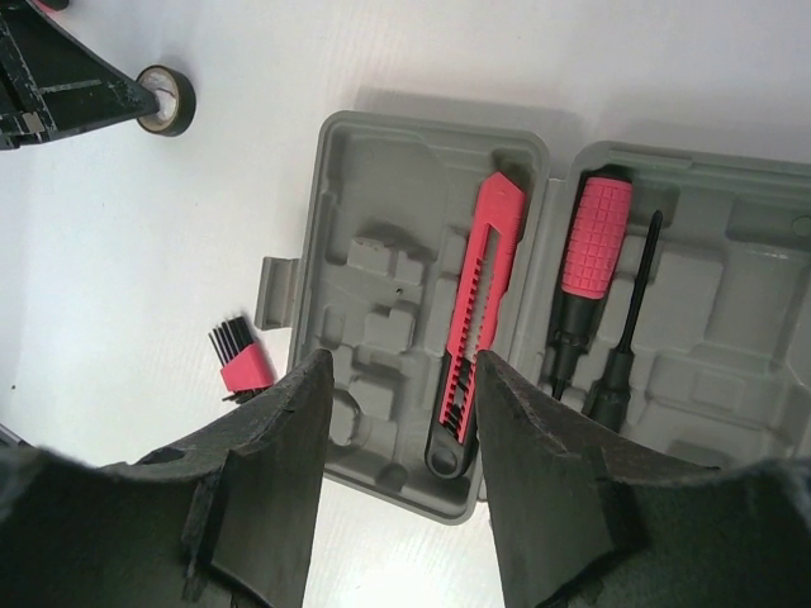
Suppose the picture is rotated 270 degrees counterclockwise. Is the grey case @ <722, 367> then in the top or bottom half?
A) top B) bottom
B
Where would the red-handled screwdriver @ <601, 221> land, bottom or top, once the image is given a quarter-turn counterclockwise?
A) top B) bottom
A
